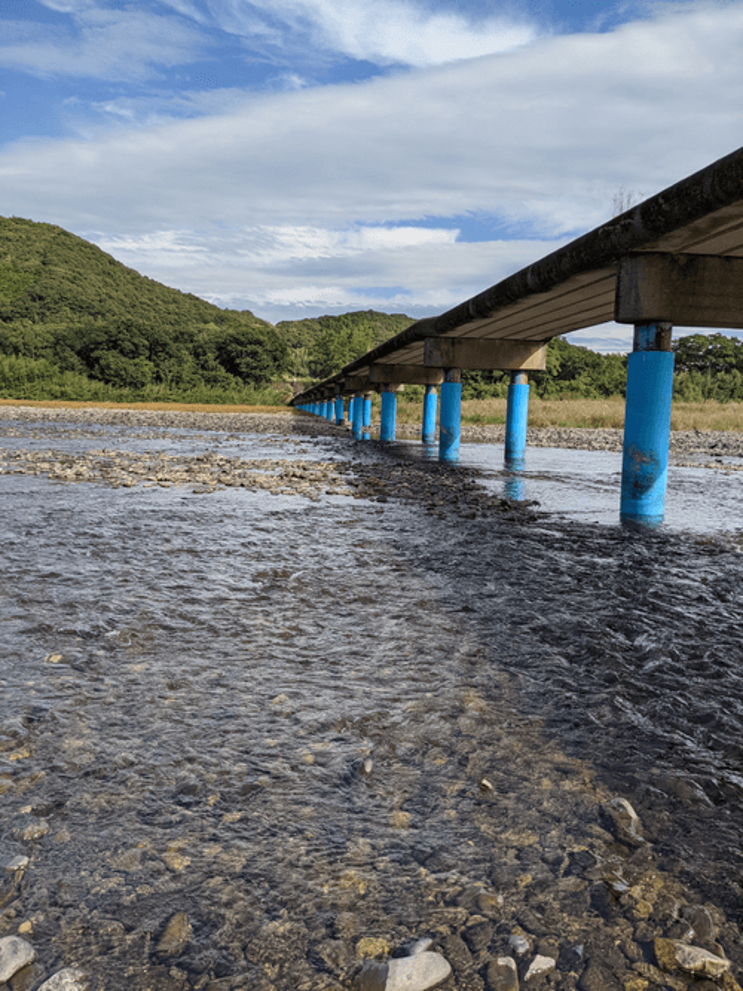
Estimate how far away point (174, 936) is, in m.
2.271
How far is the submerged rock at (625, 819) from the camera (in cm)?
293.4
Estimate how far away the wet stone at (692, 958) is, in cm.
218.6
